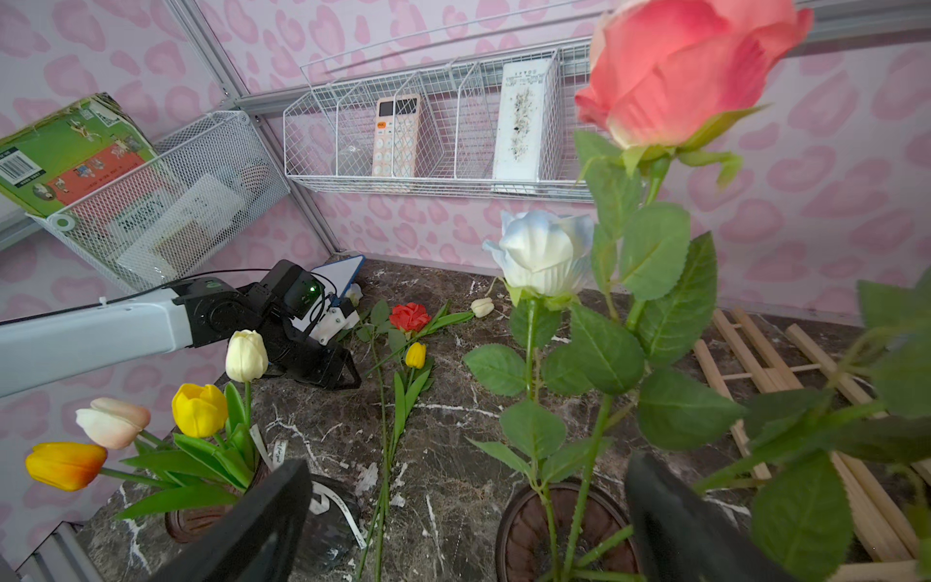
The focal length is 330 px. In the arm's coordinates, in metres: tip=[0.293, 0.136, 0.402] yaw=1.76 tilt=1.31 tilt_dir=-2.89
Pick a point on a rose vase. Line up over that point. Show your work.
Rose vase: at (518, 529)
Where the gripper would land: below the image
Error right in the image ≈ -0.003 m
Error up in the image ≈ 0.033 m
Image right, in the arm's axes = (cos(yaw), sin(yaw)) = (cos(1.76), sin(1.76)) = (-0.188, 0.982)
Image up, in the arm's axes = (-sin(yaw), cos(yaw)) = (-0.982, -0.188)
Move = error right × image right + error up × image up = -0.003 × (-0.188, 0.982) + 0.033 × (-0.982, -0.188) = (-0.032, -0.009) m
Target = tip + move = (0.293, 0.136) + (-0.032, -0.009) = (0.261, 0.127) m
Length of the move = √((-0.032)² + (-0.009)²) = 0.033 m
Already lined up (within 0.02 m)? 0.033 ≥ 0.02, so no
